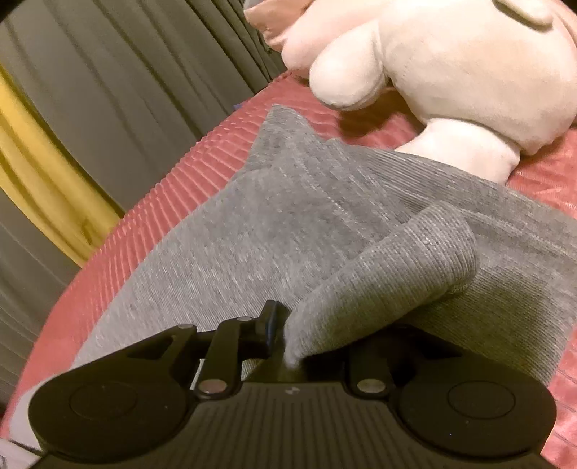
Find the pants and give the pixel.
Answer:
[288, 231]

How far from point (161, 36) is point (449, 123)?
1280mm

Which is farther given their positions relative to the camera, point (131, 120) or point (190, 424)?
point (131, 120)

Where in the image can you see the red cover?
(202,162)

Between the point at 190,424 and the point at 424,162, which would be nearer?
the point at 190,424

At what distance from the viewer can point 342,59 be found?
165 mm

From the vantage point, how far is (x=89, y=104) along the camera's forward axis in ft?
2.535

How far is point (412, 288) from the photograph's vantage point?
0.075 metres

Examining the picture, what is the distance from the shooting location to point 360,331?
7.9 cm

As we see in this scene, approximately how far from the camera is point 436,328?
3.50 inches

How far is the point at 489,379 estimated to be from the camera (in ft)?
0.162

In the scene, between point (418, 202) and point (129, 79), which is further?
point (129, 79)

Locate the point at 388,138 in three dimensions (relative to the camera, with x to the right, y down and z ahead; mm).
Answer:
(76, -87, 194)

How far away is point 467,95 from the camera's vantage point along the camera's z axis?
112 millimetres

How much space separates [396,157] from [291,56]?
0.279m

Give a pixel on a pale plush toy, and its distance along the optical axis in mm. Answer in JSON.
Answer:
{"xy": [450, 65], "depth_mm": 106}

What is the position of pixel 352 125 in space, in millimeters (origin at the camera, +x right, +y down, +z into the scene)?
(54, -113, 227)

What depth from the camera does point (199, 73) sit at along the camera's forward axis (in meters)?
1.002

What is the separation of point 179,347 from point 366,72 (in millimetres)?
200

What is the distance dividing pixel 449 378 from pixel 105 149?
1288mm
